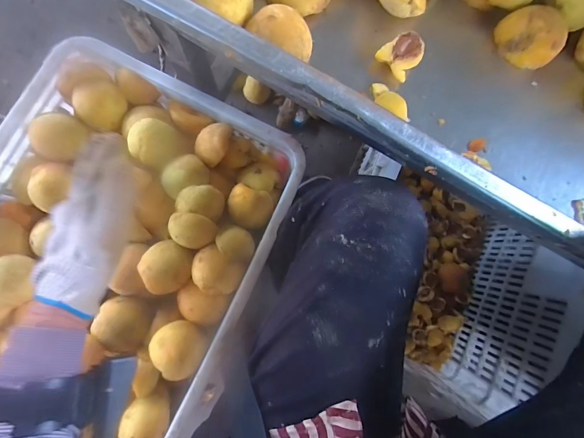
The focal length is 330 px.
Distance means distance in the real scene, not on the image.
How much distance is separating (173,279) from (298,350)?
206mm

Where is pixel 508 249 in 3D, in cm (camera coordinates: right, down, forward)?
(39.6, 5.5, 59.6)

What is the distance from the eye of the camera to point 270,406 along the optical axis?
0.904ft

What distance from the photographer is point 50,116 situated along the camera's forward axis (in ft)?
1.323

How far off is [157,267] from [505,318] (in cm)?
54.1

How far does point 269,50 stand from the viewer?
10.48 inches

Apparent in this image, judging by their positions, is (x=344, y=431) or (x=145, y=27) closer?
(x=344, y=431)

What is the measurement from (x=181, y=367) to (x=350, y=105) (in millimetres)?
354

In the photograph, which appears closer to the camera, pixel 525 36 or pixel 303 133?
pixel 525 36

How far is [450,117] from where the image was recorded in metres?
0.330

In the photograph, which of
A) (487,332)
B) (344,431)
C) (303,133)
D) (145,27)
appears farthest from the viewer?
(303,133)

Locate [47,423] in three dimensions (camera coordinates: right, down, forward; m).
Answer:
(-0.176, 0.147, 0.244)

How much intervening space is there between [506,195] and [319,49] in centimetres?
24.3

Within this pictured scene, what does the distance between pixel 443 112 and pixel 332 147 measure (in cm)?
37.7

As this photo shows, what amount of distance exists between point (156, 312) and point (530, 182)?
456 millimetres

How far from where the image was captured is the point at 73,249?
0.887 ft

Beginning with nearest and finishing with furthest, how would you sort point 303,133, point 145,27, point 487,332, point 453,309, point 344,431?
1. point 344,431
2. point 145,27
3. point 487,332
4. point 453,309
5. point 303,133

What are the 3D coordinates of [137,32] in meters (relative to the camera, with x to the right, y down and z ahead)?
(-0.174, -0.210, 0.365)

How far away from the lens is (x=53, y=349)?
25.4cm

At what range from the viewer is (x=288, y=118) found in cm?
70.1

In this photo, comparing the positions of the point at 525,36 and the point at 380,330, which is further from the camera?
the point at 525,36

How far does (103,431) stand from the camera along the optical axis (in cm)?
27.5

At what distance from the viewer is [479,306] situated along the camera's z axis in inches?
23.71
